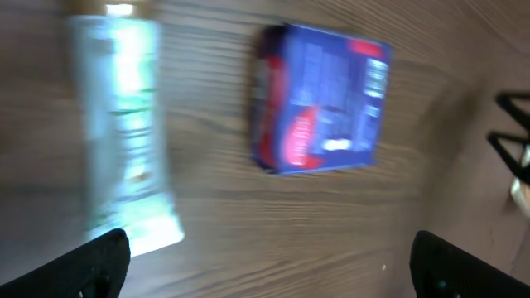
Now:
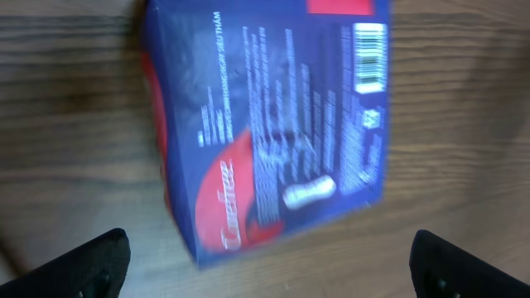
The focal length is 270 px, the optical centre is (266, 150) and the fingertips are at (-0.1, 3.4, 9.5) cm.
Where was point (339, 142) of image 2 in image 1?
[356, 121]
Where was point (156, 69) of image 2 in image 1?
[286, 65]
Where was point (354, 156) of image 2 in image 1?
[362, 131]
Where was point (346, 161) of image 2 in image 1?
[358, 133]
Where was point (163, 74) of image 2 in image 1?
[290, 67]
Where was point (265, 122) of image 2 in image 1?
[324, 100]
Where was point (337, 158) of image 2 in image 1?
[354, 129]
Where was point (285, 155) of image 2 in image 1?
[331, 120]
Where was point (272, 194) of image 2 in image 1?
[320, 140]
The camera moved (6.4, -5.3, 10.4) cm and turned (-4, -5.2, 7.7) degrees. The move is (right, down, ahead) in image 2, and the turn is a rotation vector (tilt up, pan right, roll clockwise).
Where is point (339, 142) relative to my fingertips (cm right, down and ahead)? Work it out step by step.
Match in image 1: (356, 121)
Lens distortion: small
Without the rotation = (356, 121) rotated by (4, 5.2, -7.7) degrees = (379, 86)
Shift in y = 86 − 142 = -56 px
Pixels from centre = 86 − 150 = -64 px
Depth = (focal length × move down − pixels from centre × move ahead) / shift = (270 × (-5.3) − (-64) × 10.4) / (-56) = (-1431 − (-665.6)) / (-56) = -765.4 / (-56) = 13.7 cm
Right of the camera = (x − centre x) × depth / focal length = (339 − 266) × 13.7 / 270 = 3.7 cm
Down from the camera = (y − centre y) × depth / focal length = (142 − 150) × 13.7 / 270 = -0.4 cm
From the fingertips = (right, down, depth) − fingertips = (3.7, -0.4, 13.7) − (-0.1, 3.4, 9.5) = (3.8, -3.8, 4.2) cm
Between the fingers? no
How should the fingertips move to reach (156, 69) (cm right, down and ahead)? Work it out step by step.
Match in image 1: (286, 65)
Lens distortion: small
Without the rotation = (286, 65) rotated by (4, 5.2, -7.7) degrees = (298, 39)
Shift in x = 298 − 156 = 142 px
Pixels from centre = 298 − 266 = 32 px
Depth = (focal length × move right − pixels from centre × move ahead) / shift = (270 × 6.4 − 32 × 10.4) / 142 = (1728 − 332.8) / 142 = 1395.2 / 142 = 9.8 cm
Right of the camera = (x − centre x) × depth / focal length = (156 − 266) × 9.8 / 270 = -4.0 cm
Down from the camera = (y − centre y) × depth / focal length = (69 − 150) × 9.8 / 270 = -2.9 cm
From the fingertips = (right, down, depth) − fingertips = (-4.0, -2.9, 9.8) − (-0.1, 3.4, 9.5) = (-3.9, -6.3, 0.3) cm
Between the fingers? no
